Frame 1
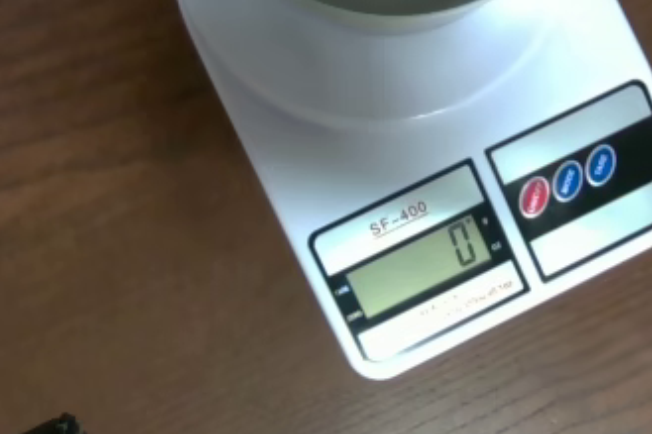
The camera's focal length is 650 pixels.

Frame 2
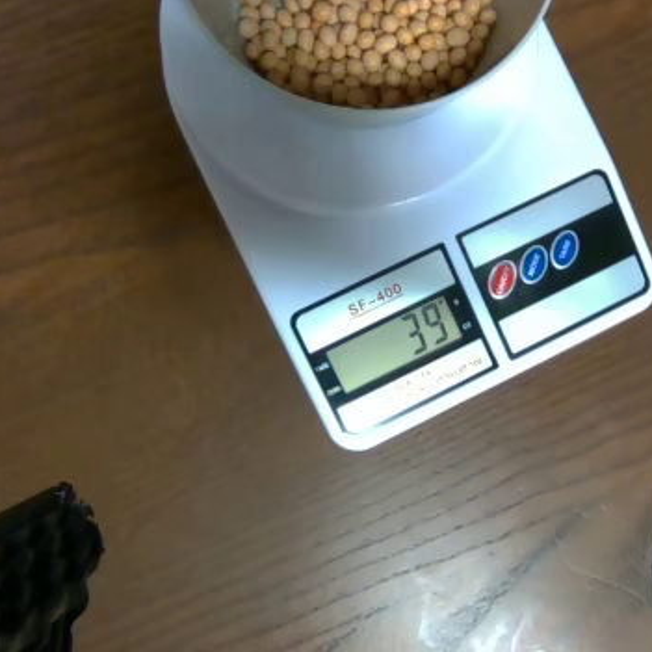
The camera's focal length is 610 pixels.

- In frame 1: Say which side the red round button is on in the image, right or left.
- Right.
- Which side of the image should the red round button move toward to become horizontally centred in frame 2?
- Left.
